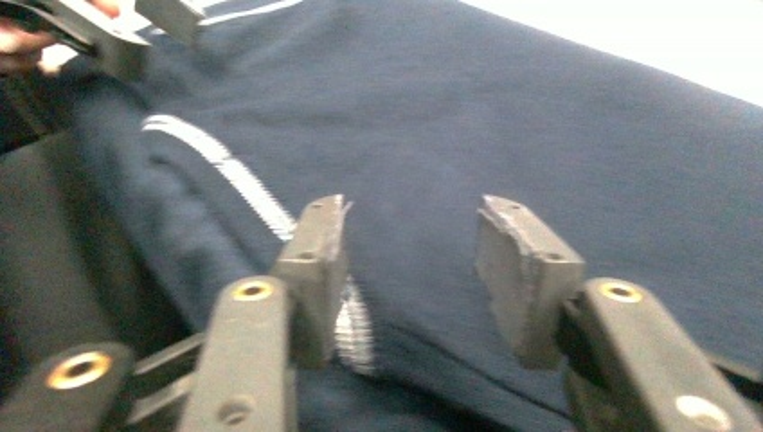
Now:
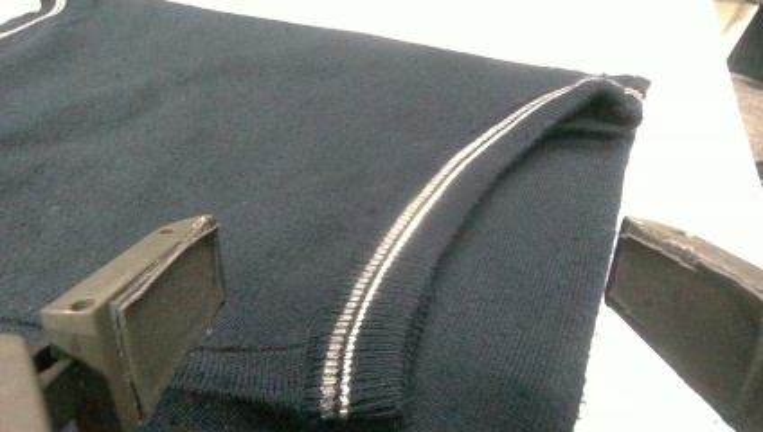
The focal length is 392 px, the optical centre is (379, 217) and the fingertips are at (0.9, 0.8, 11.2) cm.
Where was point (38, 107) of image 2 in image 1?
[344, 89]
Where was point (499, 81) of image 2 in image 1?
out of view
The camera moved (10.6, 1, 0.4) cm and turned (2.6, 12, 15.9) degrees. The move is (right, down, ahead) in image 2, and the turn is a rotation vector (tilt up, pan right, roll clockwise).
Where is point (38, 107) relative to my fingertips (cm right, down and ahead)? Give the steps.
Same point in image 1: (344, 89)
Lens distortion: small
With the camera's turn undone = (344, 89) rotated by (-2.6, -12, -15.9) degrees = (227, 129)
Parallax in x = 227 - 38 = 189 px
Pixels from centre = 227 - 379 = -152 px
Depth = (focal length * move right - pixels from centre * move ahead) / parallax = (392 * 10.6 - (-152) * 0.4) / 189 = (4155.2 - (-60.8)) / 189 = 4216 / 189 = 22.3 cm
Right of the camera: about -19.6 cm
Down from the camera: about -6.3 cm
Offset = (right, down, depth) - fingertips = (-19.6, -6.3, 22.3) - (0.9, 0.8, 11.2) = (-20.5, -7.1, 11.1) cm
Between the fingers? no
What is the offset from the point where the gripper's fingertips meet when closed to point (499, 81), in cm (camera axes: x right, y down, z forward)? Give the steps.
Same point in image 1: out of view, so can't triangulate
Estimated depth: about 23.2 cm
Right of the camera = (x - centre x) * depth / focal length = (499 - 379) * 23.2 / 392 = 7.1 cm
Down from the camera = (y - centre y) * depth / focal length = (81 - 217) * 23.2 / 392 = -8.0 cm
Offset = (right, down, depth) - fingertips = (7.1, -8.0, 23.2) - (0.9, 0.8, 11.2) = (6.2, -8.8, 12.0) cm
Between the fingers? no
